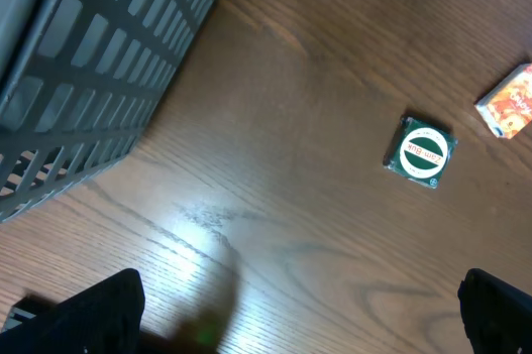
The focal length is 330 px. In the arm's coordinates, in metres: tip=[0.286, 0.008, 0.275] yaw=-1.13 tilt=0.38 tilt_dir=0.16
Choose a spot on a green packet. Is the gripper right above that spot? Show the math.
Green packet: at (419, 156)
Going straight down, the gripper lands at: (270, 179)
Error right in the image ≈ 0.163 m
Error up in the image ≈ 0.029 m
Image right, in the arm's axes = (cos(yaw), sin(yaw)) = (cos(-1.13), sin(-1.13)) = (0.427, -0.904)
Image up, in the arm's axes = (-sin(yaw), cos(yaw)) = (0.904, 0.427)
Move = error right × image right + error up × image up = 0.163 × (0.427, -0.904) + 0.029 × (0.904, 0.427) = (0.096, -0.135) m
Goal = tip + move = (0.286, 0.008) + (0.096, -0.135) = (0.382, -0.127) m
Length of the move = √(0.096² + (-0.135)²) = 0.166 m
Lined up (within 0.02 m)? 0.166 ≥ 0.02, so no
